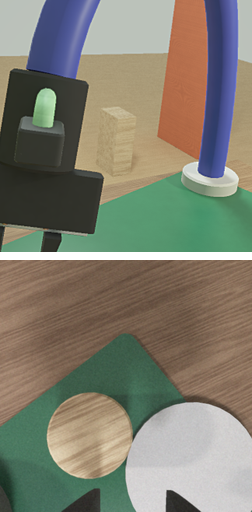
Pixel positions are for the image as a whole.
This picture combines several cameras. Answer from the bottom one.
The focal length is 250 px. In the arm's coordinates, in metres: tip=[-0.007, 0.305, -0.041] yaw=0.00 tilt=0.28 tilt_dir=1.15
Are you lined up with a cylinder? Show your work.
Cylinder: pixel (90, 435)
Where the gripper would land: (125, 476)
Offset right in the image ≈ -0.024 m
Offset up in the image ≈ 0.032 m
Image right, in the arm's axes = (cos(yaw), sin(yaw)) = (cos(0.00), sin(0.00)) = (1.000, 0.000)
Image up, in the arm's axes = (-sin(yaw), cos(yaw)) = (0.000, 1.000)
Move = offset right × image right + offset up × image up = -0.024 × (1.000, 0.000) + 0.032 × (0.000, 1.000) = (-0.024, 0.032) m
Goal = tip + move = (-0.007, 0.305) + (-0.024, 0.032) = (-0.031, 0.337) m
Length of the move = √((-0.024)² + 0.032²) = 0.040 m
Lined up (within 0.02 m)? 0.040 ≥ 0.02, so no
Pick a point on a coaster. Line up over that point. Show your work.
Coaster: pixel (193, 460)
Where the gripper would land: (125, 476)
Offset right in the image ≈ 0.049 m
Offset up in the image ≈ 0.011 m
Image right, in the arm's axes = (cos(yaw), sin(yaw)) = (cos(0.00), sin(0.00)) = (1.000, 0.000)
Image up, in the arm's axes = (-sin(yaw), cos(yaw)) = (0.000, 1.000)
Move = offset right × image right + offset up × image up = 0.049 × (1.000, 0.000) + 0.011 × (0.000, 1.000) = (0.049, 0.011) m
Goal = tip + move = (-0.007, 0.305) + (0.049, 0.011) = (0.042, 0.316) m
Length of the move = √(0.049² + 0.011²) = 0.050 m
Lined up before moving (within 0.02 m)? 0.050 ≥ 0.02, so no
